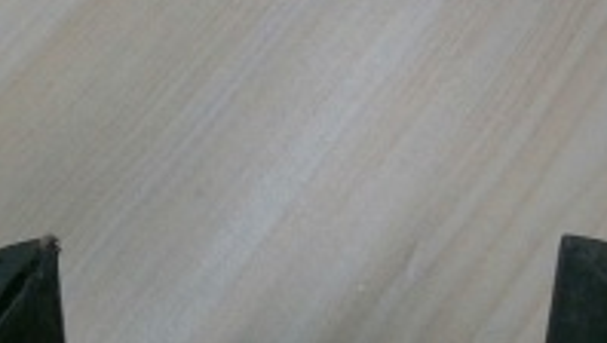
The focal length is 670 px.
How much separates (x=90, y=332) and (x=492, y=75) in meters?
0.11

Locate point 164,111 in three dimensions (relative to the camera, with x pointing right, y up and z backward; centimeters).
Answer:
(-3.4, 1.4, -16.2)

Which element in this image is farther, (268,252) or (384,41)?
(384,41)

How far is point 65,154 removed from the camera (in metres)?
0.16

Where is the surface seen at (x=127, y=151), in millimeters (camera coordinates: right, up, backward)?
(-42, 5, -158)

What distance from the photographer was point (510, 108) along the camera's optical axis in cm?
15.9

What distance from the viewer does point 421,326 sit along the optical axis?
0.14 m

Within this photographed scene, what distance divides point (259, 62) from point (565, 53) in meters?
0.07

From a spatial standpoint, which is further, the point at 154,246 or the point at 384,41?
the point at 384,41

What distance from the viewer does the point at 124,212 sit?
151 mm

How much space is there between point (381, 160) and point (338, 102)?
0.059 ft

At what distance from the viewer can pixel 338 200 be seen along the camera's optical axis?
0.15m

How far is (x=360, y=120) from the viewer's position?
6.24 inches

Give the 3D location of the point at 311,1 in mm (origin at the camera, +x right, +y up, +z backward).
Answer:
(2, 43, -173)

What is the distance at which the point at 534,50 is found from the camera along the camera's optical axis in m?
0.17

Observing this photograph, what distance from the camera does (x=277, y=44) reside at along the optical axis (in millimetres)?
168

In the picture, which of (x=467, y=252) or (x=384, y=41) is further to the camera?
(x=384, y=41)

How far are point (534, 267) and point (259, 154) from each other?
6.5 centimetres

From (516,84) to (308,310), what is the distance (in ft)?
0.24

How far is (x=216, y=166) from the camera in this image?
6.10 inches

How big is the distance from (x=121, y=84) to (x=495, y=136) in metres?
0.09
